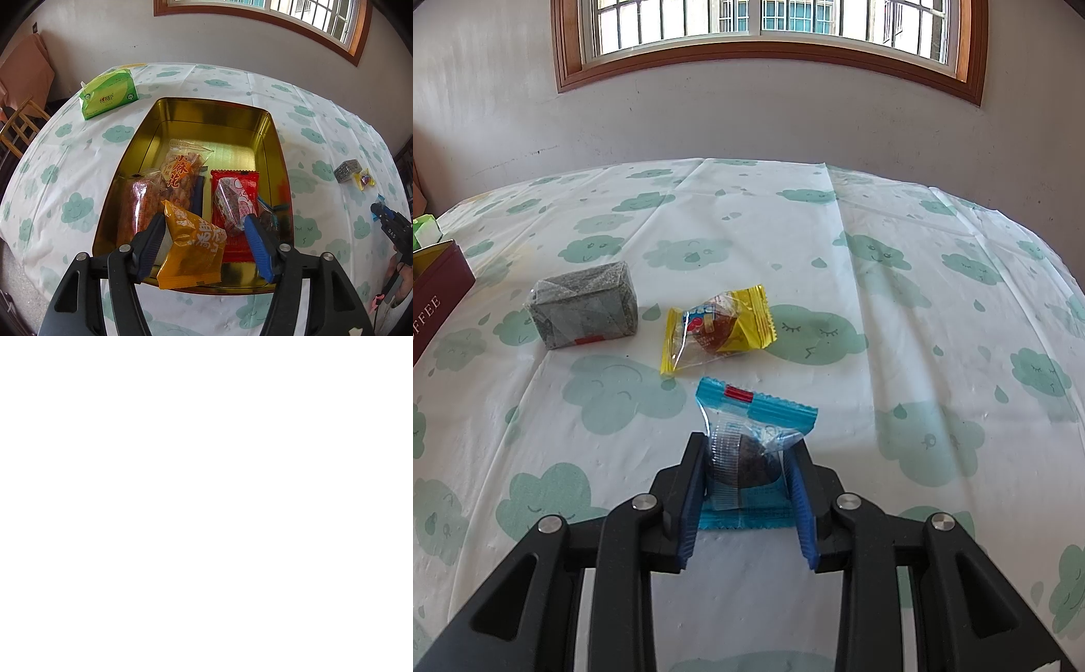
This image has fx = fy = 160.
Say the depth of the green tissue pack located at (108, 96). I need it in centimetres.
25.4

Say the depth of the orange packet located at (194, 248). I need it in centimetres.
10.8

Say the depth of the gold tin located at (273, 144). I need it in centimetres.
19.4

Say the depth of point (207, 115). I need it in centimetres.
24.1

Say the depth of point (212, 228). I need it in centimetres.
12.2

